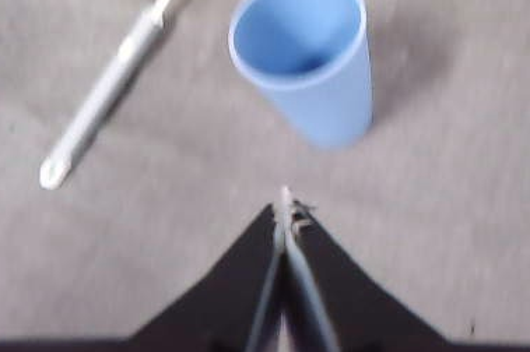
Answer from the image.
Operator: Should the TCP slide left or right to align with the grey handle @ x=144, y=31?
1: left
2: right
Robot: 1: left
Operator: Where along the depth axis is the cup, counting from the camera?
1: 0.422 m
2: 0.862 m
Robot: 1: 0.422 m
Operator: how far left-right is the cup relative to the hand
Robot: right by 0.009 m
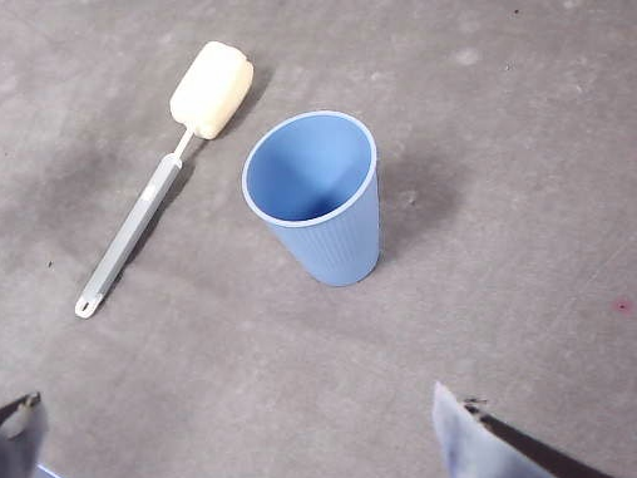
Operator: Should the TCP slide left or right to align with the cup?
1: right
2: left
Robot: 1: right
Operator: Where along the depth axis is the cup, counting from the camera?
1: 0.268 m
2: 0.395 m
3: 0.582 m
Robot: 2: 0.395 m
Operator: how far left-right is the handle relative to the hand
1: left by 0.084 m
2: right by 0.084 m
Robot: 1: left by 0.084 m
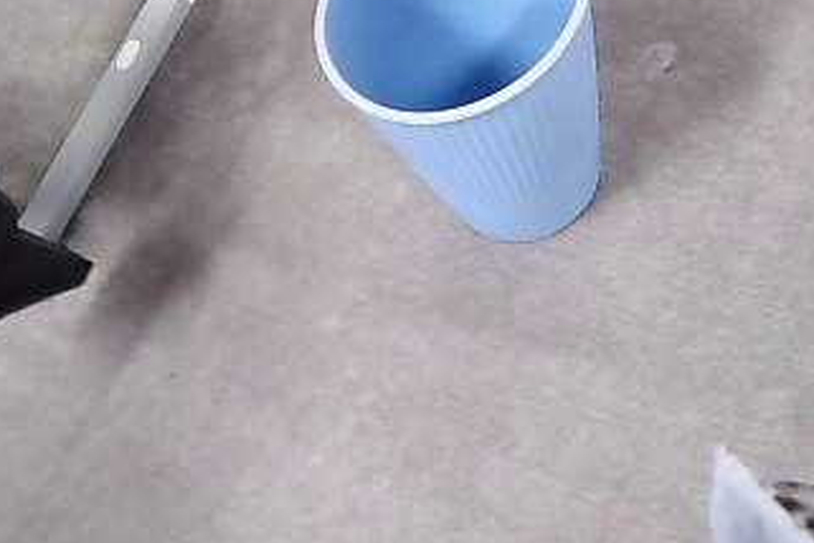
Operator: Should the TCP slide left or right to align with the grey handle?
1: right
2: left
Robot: 2: left
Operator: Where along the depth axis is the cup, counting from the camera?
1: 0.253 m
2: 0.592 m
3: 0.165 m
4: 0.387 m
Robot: 4: 0.387 m
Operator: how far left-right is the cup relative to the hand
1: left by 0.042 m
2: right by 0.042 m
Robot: 2: right by 0.042 m
